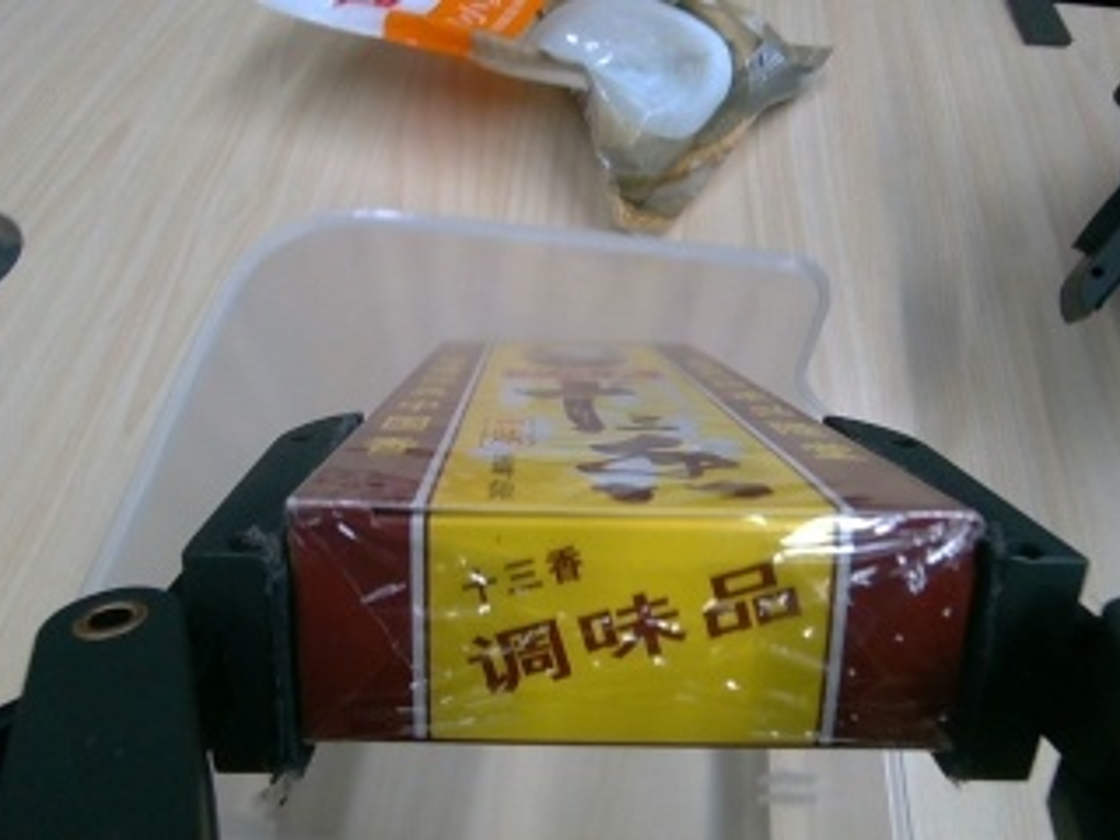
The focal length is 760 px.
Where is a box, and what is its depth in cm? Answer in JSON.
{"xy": [614, 561], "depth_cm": 6.6}
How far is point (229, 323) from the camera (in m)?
0.153
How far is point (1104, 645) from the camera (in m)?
0.064
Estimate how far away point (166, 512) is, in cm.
13.7
